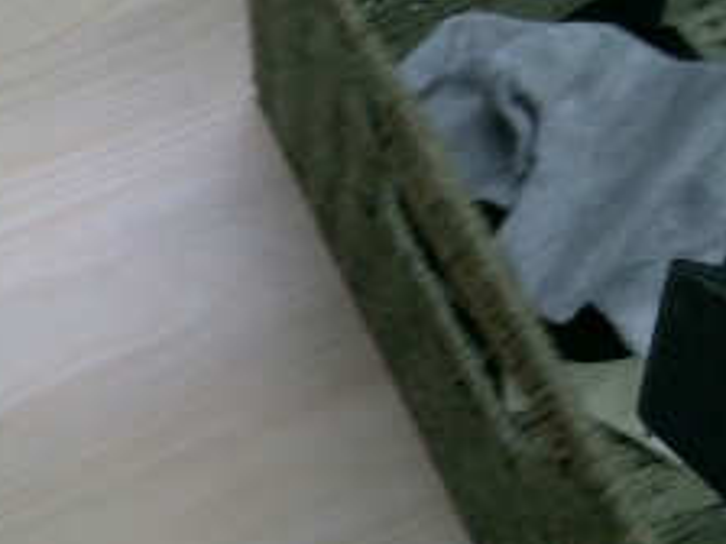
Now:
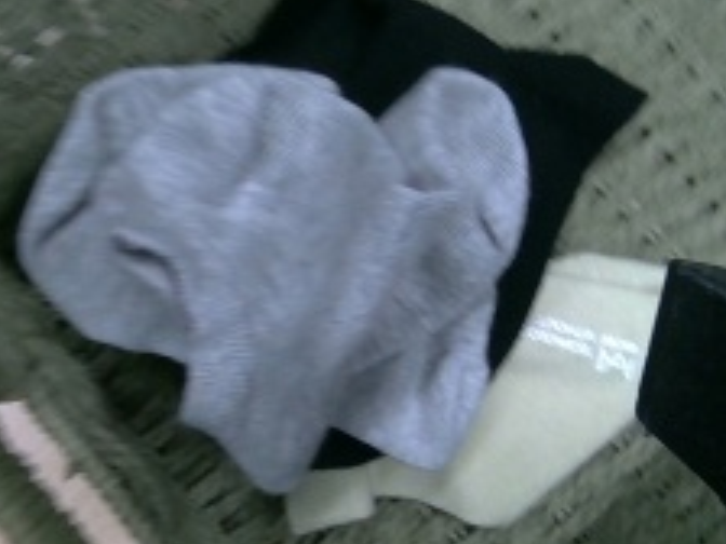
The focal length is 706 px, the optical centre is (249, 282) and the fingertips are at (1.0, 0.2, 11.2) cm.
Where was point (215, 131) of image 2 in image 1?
[561, 53]
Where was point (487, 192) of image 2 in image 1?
out of view
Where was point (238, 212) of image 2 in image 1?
[564, 112]
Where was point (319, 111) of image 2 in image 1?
[640, 59]
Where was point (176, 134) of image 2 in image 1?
[526, 52]
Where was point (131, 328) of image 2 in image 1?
[465, 172]
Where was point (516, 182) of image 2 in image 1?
out of view
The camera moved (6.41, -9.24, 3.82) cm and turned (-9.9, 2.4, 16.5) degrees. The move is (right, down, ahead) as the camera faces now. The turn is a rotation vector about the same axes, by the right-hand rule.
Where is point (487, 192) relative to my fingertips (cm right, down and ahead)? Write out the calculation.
Same point in image 1: out of view, so can't triangulate
Depth by eye ~ 16.9 cm
Right of the camera = (x - centre x) * depth / focal length = (487 - 249) * 16.9 / 706 = 5.7 cm
Down from the camera = (y - centre y) * depth / focal length = (192 - 282) * 16.9 / 706 = -2.2 cm
Offset = (right, down, depth) - fingertips = (5.7, -2.2, 16.9) - (1.0, 0.2, 11.2) = (4.7, -2.4, 5.7) cm
Would the fingertips close on that exact spot? no
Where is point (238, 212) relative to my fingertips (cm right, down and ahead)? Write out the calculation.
Same point in image 1: (564, 112)
Lens distortion: small
Corrected for the turn = (564, 112) rotated by (9.9, -2.4, -16.5) degrees = (468, -104)
Parallax in y = -104 - 212 = -316 px
Pixels from centre = -104 - 282 = -386 px
Depth = (focal length * move down - pixels from centre * move ahead) / parallax = (706 * (-9.24) - (-386) * 3.82) / (-316) = (-6523.44 - (-1474.52)) / (-316) = -5048.92 / (-316) = 16.0 cm
Right of the camera = (x - centre x) * depth / focal length = (238 - 249) * 16.0 / 706 = -0.2 cm
Down from the camera = (y - centre y) * depth / focal length = (212 - 282) * 16.0 / 706 = -1.6 cm
Offset = (right, down, depth) - fingertips = (-0.2, -1.6, 16.0) - (1.0, 0.2, 11.2) = (-1.2, -1.8, 4.8) cm
Would the fingertips close on that exact spot? no
